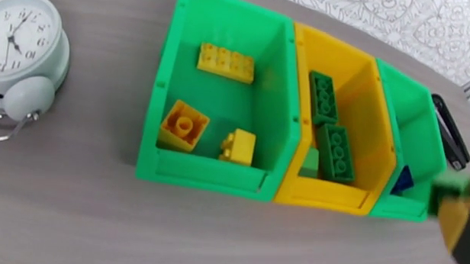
> Reading the image from its right edge, does the yellow lego at x=215, y=59 come later than the green brick at x=334, y=146?
1) no
2) yes
2
> If I add a logo on one half, which half makes it overlap the white alarm clock at x=16, y=49, right or left?
1) left
2) right
1
> An arm moving in from the image's left side grabs the first object it reaches horizontally. Which is it, the white alarm clock at x=16, y=49 or the green brick at x=334, y=146?
1) the green brick
2) the white alarm clock
2
> When handing tools across in bottom-to-top image order, which of the white alarm clock at x=16, y=49 or the green brick at x=334, y=146 passes over first?
1) the white alarm clock
2) the green brick
2
> Suppose the yellow bin at x=326, y=55 gets nudged to the right in the picture; would it end up more centred?
1) no
2) yes
1
